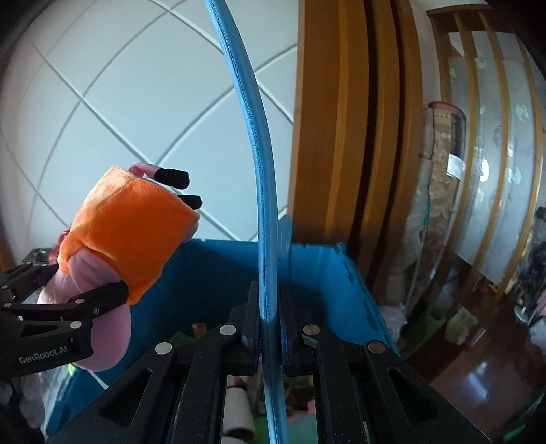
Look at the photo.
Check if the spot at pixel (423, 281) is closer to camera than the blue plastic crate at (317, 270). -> No
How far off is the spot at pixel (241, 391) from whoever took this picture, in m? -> 0.272 meters.
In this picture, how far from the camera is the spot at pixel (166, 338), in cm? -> The spot at pixel (166, 338) sits about 35.9 centimeters away.
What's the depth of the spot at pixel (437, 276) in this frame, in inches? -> 36.5 inches.
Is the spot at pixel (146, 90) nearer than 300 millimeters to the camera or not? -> No
